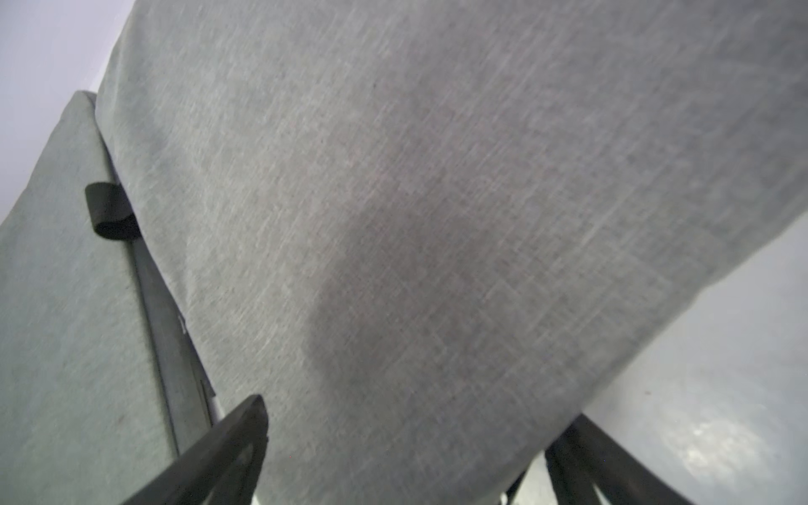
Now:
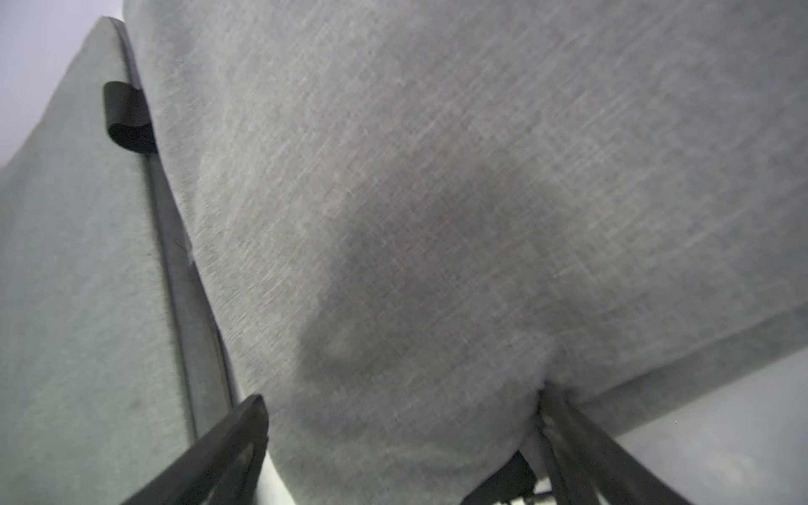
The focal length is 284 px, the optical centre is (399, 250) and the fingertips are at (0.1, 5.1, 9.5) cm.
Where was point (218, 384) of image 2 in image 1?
[193, 393]
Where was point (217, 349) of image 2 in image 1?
[193, 364]
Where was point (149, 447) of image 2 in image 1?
[134, 455]
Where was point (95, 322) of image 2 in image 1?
[82, 355]
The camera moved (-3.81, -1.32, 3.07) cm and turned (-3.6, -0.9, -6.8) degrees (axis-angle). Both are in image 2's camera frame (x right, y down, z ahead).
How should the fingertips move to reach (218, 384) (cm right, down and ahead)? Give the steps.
In image 1: (193, 393)
Lens distortion: small
Without the rotation = (193, 393) rotated by (3.6, 0.9, 6.8) degrees = (191, 346)
Disparity in y = 346 - 384 = -38 px
Pixels from centre = 346 - 250 = 96 px
Depth = (focal length * move down - pixels from centre * move ahead) / disparity = (284 * (-1.32) - 96 * 3.07) / (-38) = (-374.88 - 294.72) / (-38) = -669.6 / (-38) = 17.6 cm
Right of the camera ≈ -11.3 cm
Down from the camera ≈ 7.8 cm
Offset = (right, down, depth) - fingertips = (-11.3, 7.8, 17.6) - (0.1, 5.1, 9.5) = (-11.4, 2.7, 8.1) cm
Between the fingers? no
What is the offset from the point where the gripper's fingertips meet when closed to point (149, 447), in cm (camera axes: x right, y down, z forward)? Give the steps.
In image 1: (134, 455)
Lens distortion: small
Without the rotation = (134, 455) rotated by (3.6, 0.9, 6.8) degrees = (132, 396)
Disparity in y = 396 - 447 = -51 px
Pixels from centre = 396 - 250 = 146 px
Depth = (focal length * move down - pixels from centre * move ahead) / disparity = (284 * (-1.32) - 146 * 3.07) / (-51) = (-374.88 - 448.22) / (-51) = -823.1 / (-51) = 16.1 cm
Right of the camera ≈ -14.3 cm
Down from the camera ≈ 10.5 cm
Offset = (right, down, depth) - fingertips = (-14.3, 10.5, 16.1) - (0.1, 5.1, 9.5) = (-14.4, 5.4, 6.6) cm
Between the fingers? no
